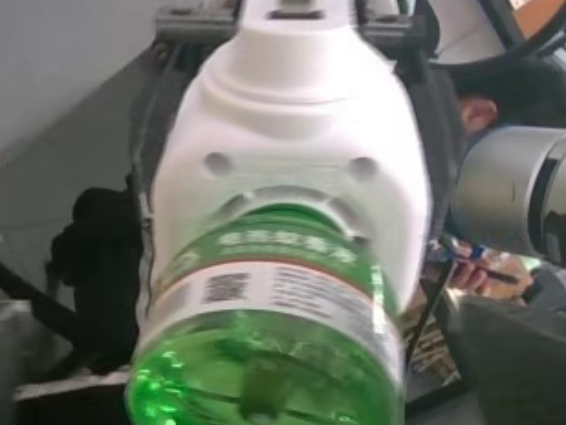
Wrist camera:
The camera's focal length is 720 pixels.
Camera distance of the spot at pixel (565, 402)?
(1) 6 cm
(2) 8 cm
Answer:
(2)
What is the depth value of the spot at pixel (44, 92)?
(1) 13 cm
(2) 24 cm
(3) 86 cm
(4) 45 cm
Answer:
(3)
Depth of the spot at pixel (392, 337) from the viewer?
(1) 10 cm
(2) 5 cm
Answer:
(1)
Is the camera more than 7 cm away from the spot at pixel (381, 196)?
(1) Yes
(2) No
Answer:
(1)
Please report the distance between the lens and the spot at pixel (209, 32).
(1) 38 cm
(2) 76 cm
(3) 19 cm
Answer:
(3)
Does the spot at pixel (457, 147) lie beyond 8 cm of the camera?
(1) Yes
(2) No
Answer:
(1)
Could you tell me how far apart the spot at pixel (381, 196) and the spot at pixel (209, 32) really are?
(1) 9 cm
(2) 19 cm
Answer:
(1)
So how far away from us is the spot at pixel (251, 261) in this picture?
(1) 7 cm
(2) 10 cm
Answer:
(2)
